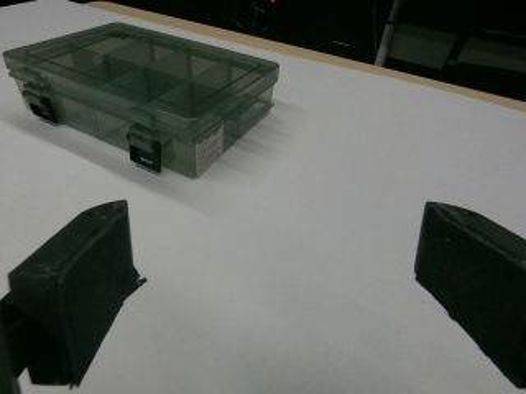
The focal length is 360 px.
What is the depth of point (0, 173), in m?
0.258
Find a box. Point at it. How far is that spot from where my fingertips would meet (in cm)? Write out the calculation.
Where the fingertips would meet: pixel (271, 217), depth ≈ 11.2 cm
Box: pixel (166, 94), depth ≈ 27.1 cm
Forward = object depth - fingertip depth = 27.1 - 11.2 = 15.9 cm
Right of the fingertips ≈ -6.6 cm
Down from the fingertips ≈ -8.4 cm
Straight-line distance = √(forward² + right² + down²) = √(15.9² + (-6.6)² + (-8.4)²) = 19.2 cm
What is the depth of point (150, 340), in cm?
17.1
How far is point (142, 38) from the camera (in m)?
0.364
